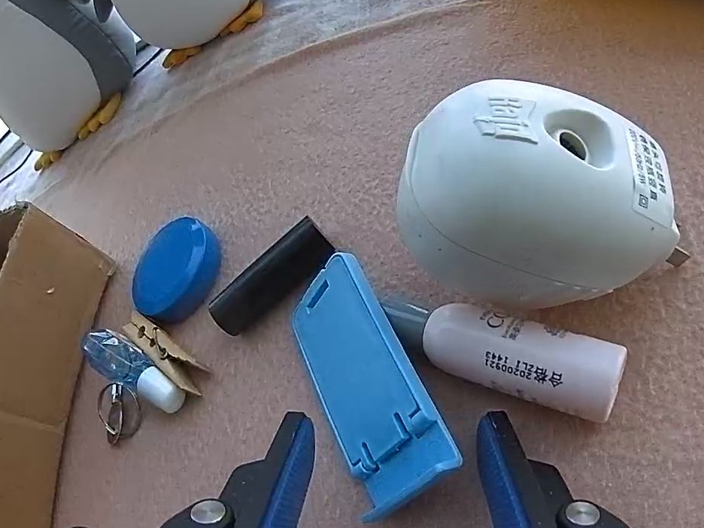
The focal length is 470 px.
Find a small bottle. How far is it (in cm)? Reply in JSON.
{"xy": [540, 364], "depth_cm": 10.8}
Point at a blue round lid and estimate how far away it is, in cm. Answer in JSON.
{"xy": [176, 272], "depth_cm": 18.5}
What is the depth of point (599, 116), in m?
0.096
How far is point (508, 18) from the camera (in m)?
0.194
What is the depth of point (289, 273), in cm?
16.4
